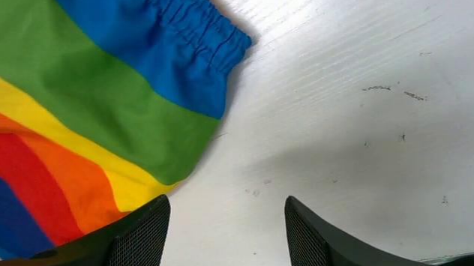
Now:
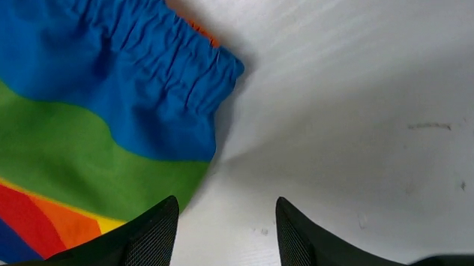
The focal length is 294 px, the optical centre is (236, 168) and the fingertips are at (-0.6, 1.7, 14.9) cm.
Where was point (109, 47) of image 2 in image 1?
[159, 23]
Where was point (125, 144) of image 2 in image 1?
[161, 92]
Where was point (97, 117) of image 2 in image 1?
[140, 75]
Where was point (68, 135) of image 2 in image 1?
[114, 89]
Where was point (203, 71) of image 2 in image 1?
[225, 39]
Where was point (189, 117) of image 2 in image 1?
[210, 76]
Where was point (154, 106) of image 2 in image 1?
[186, 66]
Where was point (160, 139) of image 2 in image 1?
[187, 92]
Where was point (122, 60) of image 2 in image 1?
[169, 30]
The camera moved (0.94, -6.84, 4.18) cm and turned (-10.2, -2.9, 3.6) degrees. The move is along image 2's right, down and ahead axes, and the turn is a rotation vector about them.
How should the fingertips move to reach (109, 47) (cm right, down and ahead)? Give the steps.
Match in image 1: (159, 23)
Lens distortion: small
With the camera's turn undone = (159, 23) rotated by (10.2, 2.9, -3.6) degrees = (156, -41)
Shift in y = -41 - 47 = -88 px
Pixels from centre = -41 - 168 = -209 px
Depth = (focal length * move down - pixels from centre * move ahead) / shift = (294 * (-6.84) - (-209) * 4.18) / (-88) = (-2010.96 - (-873.62)) / (-88) = -1137.34 / (-88) = 12.9 cm
Right of the camera = (x - centre x) * depth / focal length = (109 - 236) * 12.9 / 294 = -5.6 cm
Down from the camera = (y - centre y) * depth / focal length = (47 - 168) * 12.9 / 294 = -5.3 cm
From the fingertips = (right, down, depth) - fingertips = (-5.6, -5.3, 12.9) - (-0.6, 1.7, 14.9) = (-5.0, -7.0, -2.0) cm
Would closing now pinch that exact spot? no
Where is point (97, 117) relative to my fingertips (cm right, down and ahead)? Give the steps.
Match in image 1: (140, 75)
Lens distortion: small
With the camera's turn undone = (140, 75) rotated by (10.2, 2.9, -3.6) degrees = (142, 22)
Shift in y = 22 - 117 = -95 px
Pixels from centre = 22 - 168 = -146 px
Depth = (focal length * move down - pixels from centre * move ahead) / shift = (294 * (-6.84) - (-146) * 4.18) / (-95) = (-2010.96 - (-610.28)) / (-95) = -1400.68 / (-95) = 14.7 cm
Right of the camera = (x - centre x) * depth / focal length = (97 - 236) * 14.7 / 294 = -7.0 cm
Down from the camera = (y - centre y) * depth / focal length = (117 - 168) * 14.7 / 294 = -2.5 cm
From the fingertips = (right, down, depth) - fingertips = (-7.0, -2.5, 14.7) - (-0.6, 1.7, 14.9) = (-6.4, -4.2, -0.2) cm
Would closing now pinch that exact spot? no
